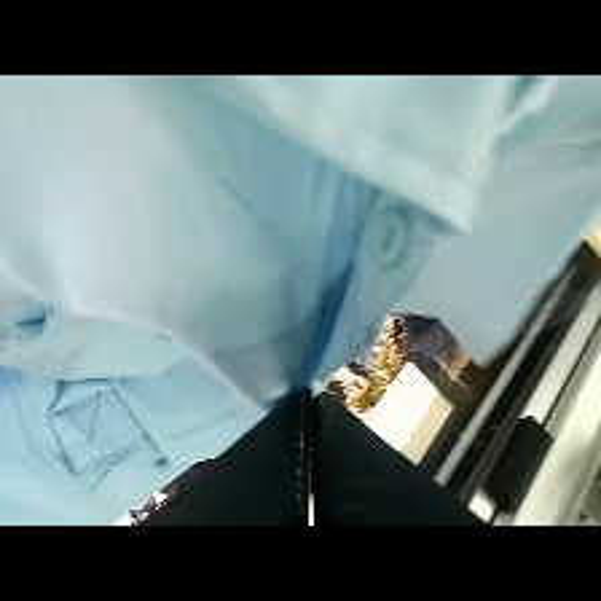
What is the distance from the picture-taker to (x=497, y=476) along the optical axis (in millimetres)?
609

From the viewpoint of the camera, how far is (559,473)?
0.640 metres

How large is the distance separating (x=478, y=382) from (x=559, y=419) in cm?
10.5

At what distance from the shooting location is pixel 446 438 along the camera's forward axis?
1.964 feet

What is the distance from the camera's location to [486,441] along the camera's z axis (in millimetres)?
616

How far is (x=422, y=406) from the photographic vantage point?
1.954 ft

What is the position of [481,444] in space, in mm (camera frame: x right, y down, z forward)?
(188, 129, 612)

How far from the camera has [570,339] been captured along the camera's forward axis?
27.56 inches

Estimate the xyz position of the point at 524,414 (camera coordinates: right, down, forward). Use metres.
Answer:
(0.241, 0.106, 0.644)

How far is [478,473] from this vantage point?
23.71 inches

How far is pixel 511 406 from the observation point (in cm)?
64.0

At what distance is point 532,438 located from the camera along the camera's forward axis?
639mm

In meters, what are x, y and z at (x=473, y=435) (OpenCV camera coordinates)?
(0.180, 0.121, 0.611)
